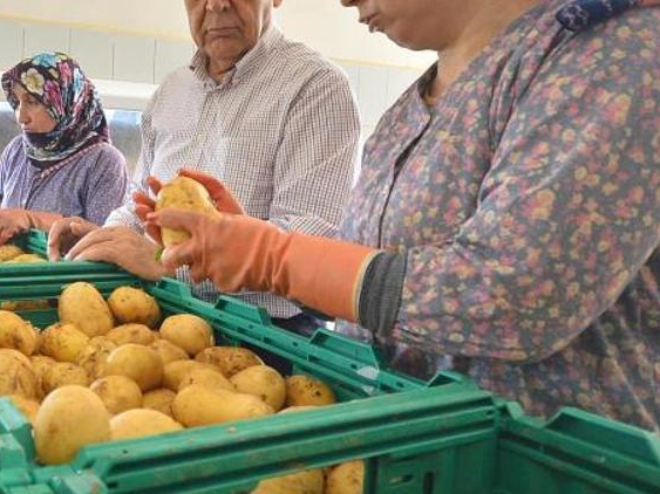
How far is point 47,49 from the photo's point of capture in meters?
3.76

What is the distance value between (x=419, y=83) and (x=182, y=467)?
0.72m

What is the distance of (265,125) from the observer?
166 cm

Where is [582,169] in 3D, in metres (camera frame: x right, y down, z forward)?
(0.24, -0.07, 0.74)

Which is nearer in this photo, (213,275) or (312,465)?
(312,465)

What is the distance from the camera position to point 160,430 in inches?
29.1

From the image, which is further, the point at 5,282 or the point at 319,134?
the point at 319,134

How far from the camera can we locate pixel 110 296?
4.40 feet

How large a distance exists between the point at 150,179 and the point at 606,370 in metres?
0.76

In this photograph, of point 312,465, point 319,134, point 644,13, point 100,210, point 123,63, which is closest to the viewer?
point 312,465

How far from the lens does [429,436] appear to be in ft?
2.17

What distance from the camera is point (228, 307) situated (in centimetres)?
120

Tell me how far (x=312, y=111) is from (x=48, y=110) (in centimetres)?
134

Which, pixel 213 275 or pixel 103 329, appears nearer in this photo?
pixel 213 275

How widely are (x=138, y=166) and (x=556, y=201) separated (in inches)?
60.2

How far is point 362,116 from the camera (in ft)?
15.5

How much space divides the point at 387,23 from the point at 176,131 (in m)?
0.96

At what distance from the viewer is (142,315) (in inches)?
52.0

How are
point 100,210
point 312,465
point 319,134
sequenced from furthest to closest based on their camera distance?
point 100,210
point 319,134
point 312,465

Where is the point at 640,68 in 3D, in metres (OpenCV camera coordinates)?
(0.30, -0.17, 0.76)

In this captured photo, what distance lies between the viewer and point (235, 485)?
0.55 meters

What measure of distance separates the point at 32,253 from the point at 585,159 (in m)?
1.70

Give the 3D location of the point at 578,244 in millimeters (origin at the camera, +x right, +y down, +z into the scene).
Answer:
(234, -3, 737)
